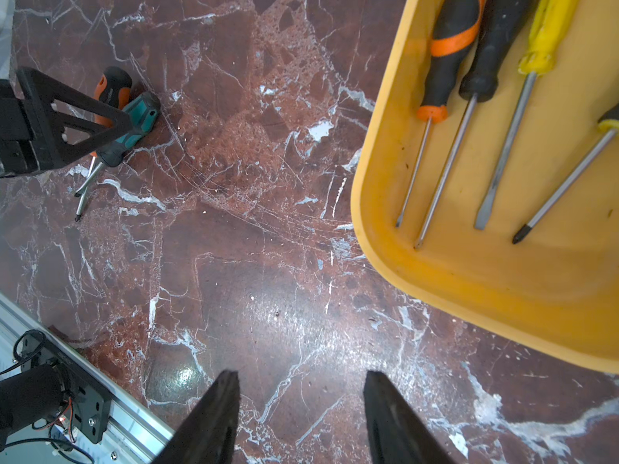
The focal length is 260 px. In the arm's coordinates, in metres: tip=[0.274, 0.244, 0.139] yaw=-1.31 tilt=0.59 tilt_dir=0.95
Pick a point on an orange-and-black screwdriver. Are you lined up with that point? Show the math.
Orange-and-black screwdriver: at (456, 25)
Spot straight below the gripper: (366, 293)
Gap right in the picture ≈ 0.058 m
Gap up in the picture ≈ 0.167 m
Picture right, in the arm's axes = (cos(yaw), sin(yaw)) = (cos(-1.31), sin(-1.31)) = (0.258, -0.966)
Picture up, in the arm's axes = (-sin(yaw), cos(yaw)) = (0.966, 0.258)
Move = gap right × picture right + gap up × picture up = 0.058 × (0.258, -0.966) + 0.167 × (0.966, 0.258) = (0.176, -0.013) m
Target = tip + move = (0.274, 0.244) + (0.176, -0.013) = (0.450, 0.231) m
Length of the move = √(0.176² + (-0.013)²) = 0.176 m
Lined up (within 0.02 m)? 0.176 ≥ 0.02, so no
